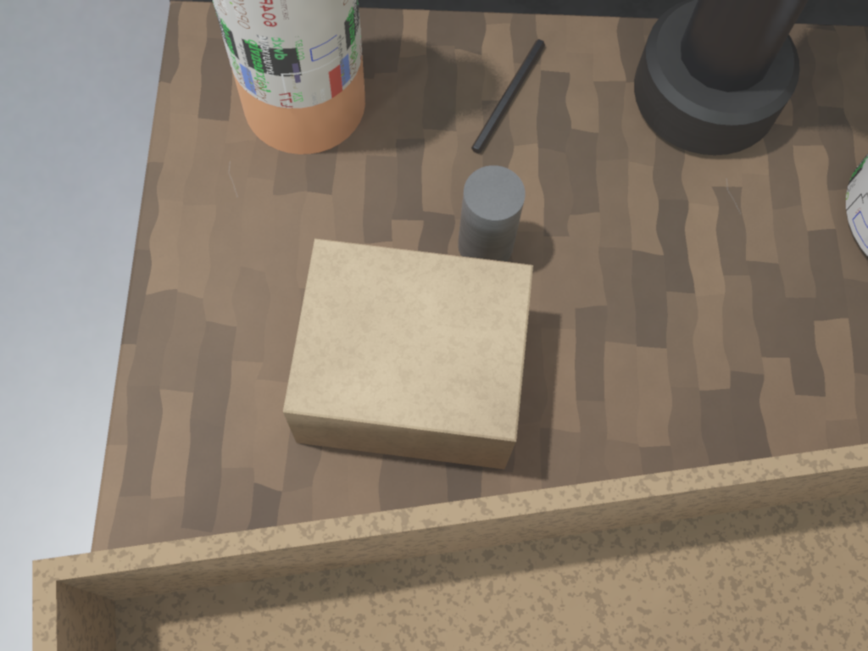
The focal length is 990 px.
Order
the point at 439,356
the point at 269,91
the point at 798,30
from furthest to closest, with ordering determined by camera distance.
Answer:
1. the point at 798,30
2. the point at 269,91
3. the point at 439,356

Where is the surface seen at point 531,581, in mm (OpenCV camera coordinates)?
(40, 106, 409)

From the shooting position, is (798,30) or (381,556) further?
(798,30)

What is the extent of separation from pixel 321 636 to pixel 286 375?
0.112 metres

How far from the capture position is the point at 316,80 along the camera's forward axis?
427 millimetres

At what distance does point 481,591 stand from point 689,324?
0.154m

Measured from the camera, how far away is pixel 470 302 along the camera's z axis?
0.400 meters

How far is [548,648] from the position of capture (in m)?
0.400

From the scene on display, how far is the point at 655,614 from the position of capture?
0.405 m

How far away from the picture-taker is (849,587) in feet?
1.349

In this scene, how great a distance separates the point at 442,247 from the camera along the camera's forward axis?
465 mm

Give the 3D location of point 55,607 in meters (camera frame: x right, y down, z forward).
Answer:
(-0.126, 0.094, 0.332)

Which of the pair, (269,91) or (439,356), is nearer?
(439,356)

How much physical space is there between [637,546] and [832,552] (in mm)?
82

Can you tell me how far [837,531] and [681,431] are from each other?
0.076 m

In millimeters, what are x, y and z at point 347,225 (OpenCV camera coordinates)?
(-41, -47, 467)

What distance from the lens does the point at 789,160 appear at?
0.486 m

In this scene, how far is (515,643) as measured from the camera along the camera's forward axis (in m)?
0.400

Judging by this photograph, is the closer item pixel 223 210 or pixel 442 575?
pixel 442 575

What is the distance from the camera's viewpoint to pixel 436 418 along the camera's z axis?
1.257ft

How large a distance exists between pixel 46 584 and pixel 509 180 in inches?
9.29

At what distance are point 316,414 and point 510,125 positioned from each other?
189 mm

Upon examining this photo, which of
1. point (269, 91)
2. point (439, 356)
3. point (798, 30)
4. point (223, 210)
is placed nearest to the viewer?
point (439, 356)
